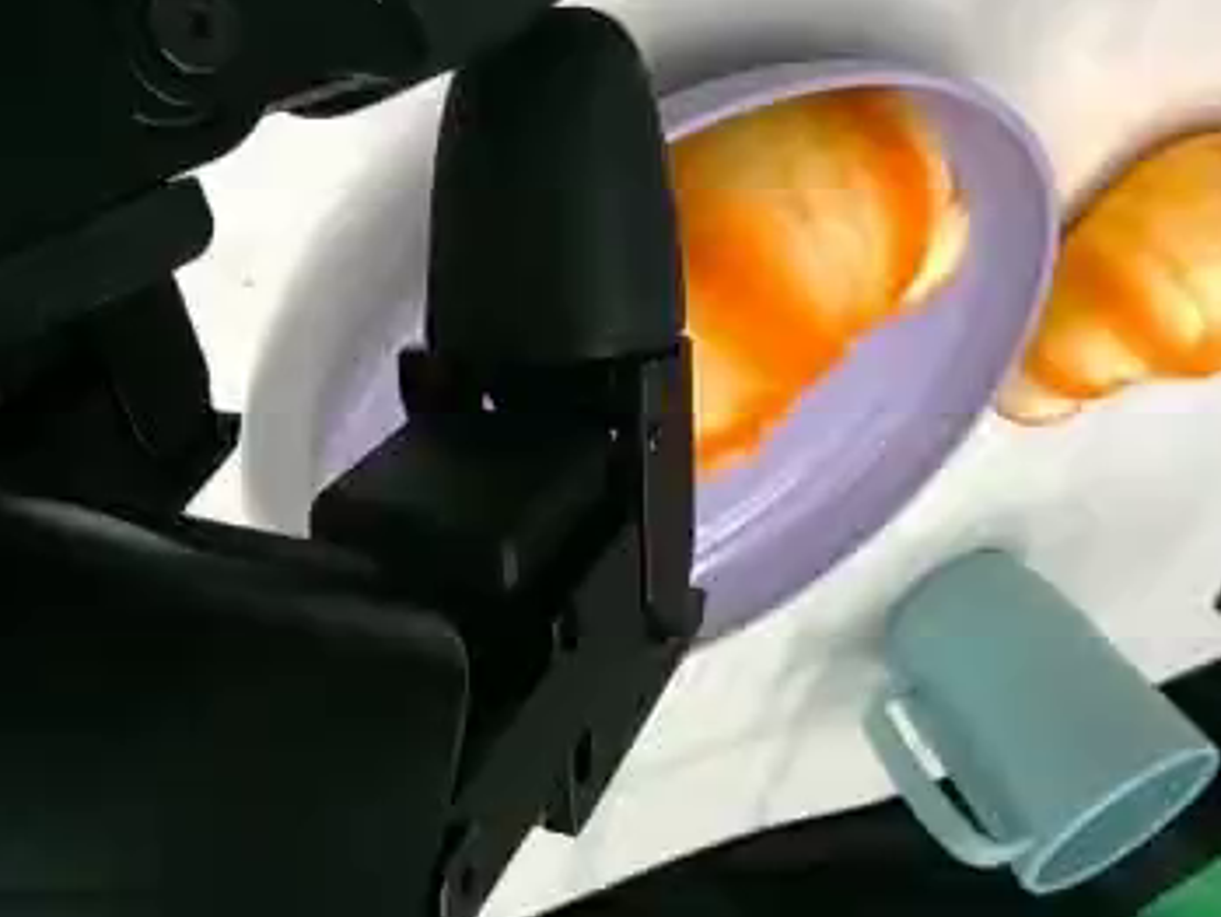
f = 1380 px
Which would the camera see as farther away: the mug or the plate? Answer in JSON. Answer: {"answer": "mug"}
Planning a pinch grasp: is the mug narrower than the 20 cm finger gap? Answer in JSON. Answer: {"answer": true}
If you measured straight from the plate at x=914, y=407 to the mug at x=1047, y=726 with a ruler, what would you get (centimetres)? Answer in JSON. Answer: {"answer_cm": 14.4}
